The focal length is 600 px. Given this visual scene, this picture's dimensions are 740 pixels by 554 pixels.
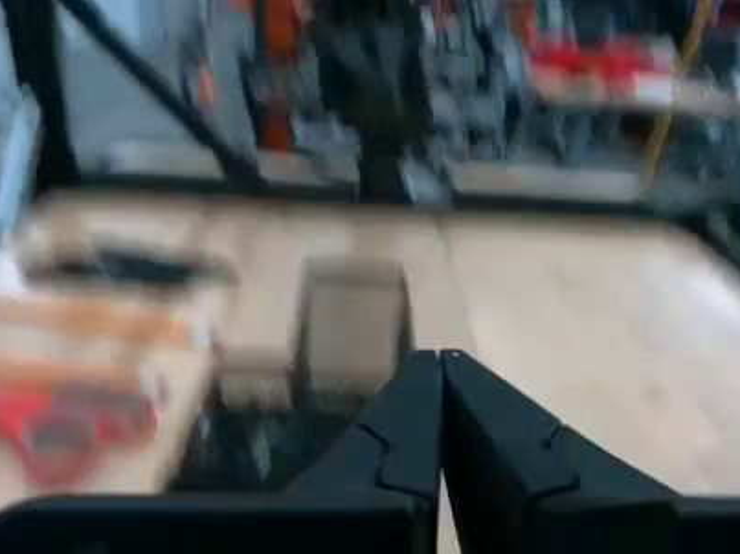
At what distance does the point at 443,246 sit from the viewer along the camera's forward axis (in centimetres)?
61.2

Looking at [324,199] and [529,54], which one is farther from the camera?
[529,54]

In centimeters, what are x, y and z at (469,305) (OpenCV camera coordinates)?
(8.5, 2.4, 50.4)

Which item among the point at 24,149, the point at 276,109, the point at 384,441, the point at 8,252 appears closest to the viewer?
the point at 384,441

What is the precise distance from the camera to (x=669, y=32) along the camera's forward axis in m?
4.144

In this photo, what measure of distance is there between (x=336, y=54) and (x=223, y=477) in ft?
0.936

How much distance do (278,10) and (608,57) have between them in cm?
134.2

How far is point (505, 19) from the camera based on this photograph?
214.6 centimetres

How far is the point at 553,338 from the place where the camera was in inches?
18.41

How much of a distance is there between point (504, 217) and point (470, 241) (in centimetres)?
8.9

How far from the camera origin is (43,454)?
31.8 cm

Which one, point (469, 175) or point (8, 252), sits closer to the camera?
point (8, 252)

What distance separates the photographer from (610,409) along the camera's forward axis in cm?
39.0

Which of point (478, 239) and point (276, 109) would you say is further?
point (478, 239)

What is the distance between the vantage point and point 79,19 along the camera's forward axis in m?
0.581

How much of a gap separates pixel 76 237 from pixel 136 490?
0.341 m

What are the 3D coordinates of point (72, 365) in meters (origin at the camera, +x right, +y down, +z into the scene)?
(-0.195, 0.058, 0.390)

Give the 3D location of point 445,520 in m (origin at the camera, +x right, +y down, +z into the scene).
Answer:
(0.039, 0.125, 0.303)

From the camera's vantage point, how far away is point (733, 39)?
3091mm

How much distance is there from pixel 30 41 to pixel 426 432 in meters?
0.668

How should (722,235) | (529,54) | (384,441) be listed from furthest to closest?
(529,54)
(722,235)
(384,441)

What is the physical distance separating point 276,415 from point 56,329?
0.197 m

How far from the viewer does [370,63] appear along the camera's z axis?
1.347 ft
